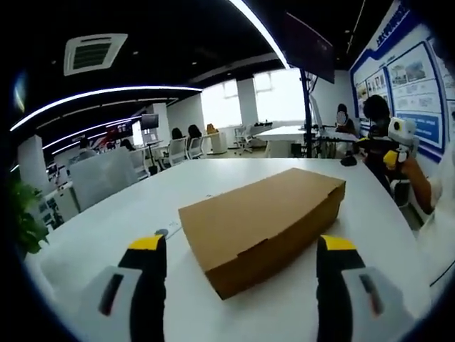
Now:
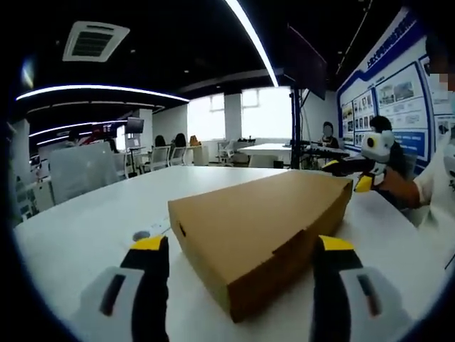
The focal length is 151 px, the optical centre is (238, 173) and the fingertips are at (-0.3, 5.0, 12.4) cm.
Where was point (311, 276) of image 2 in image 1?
[301, 267]
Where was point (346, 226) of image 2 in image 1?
[339, 223]
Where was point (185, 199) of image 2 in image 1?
[191, 207]
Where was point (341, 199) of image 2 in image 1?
[330, 200]
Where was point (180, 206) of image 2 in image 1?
[187, 213]
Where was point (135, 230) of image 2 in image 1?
[155, 229]
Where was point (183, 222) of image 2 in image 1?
[186, 228]
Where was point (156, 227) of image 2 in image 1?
[173, 225]
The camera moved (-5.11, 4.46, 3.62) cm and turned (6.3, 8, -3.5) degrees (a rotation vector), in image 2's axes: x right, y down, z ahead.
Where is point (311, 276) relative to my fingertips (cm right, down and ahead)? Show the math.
In image 1: (301, 267)
Lens distortion: too large to triangulate
Depth by eye ≈ 14.5 cm
Right of the camera ≈ 9.5 cm
Down from the camera ≈ 13.5 cm
Offset = (right, down, depth) − fingertips = (9.5, 13.5, 14.5) − (-0.3, 5.0, 12.4) = (9.8, 8.5, 2.1) cm
Would the fingertips close on that exact spot? no
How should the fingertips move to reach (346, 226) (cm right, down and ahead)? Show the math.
In image 1: (339, 223)
Lens distortion: too large to triangulate
Depth by eye ≈ 23.7 cm
Right of the camera ≈ 22.3 cm
Down from the camera ≈ 11.0 cm
Offset = (right, down, depth) − fingertips = (22.3, 11.0, 23.7) − (-0.3, 5.0, 12.4) = (22.6, 6.0, 11.3) cm
Would the fingertips close on that exact spot? no
